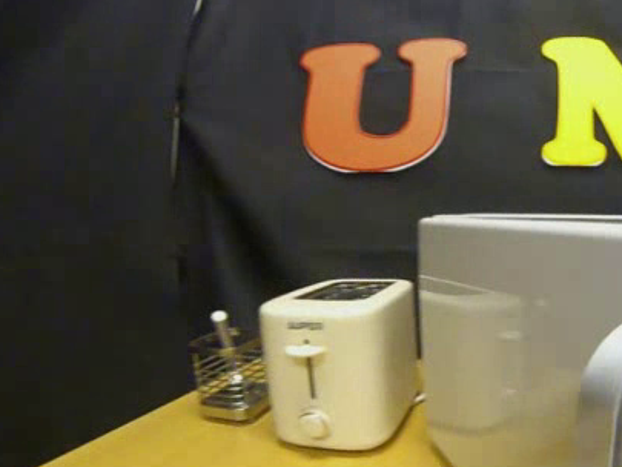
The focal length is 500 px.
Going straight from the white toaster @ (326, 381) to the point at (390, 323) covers 9 cm.
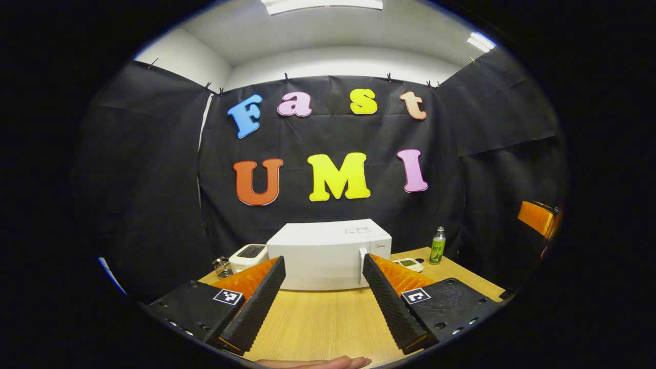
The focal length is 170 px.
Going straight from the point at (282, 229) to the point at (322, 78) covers 117 cm.
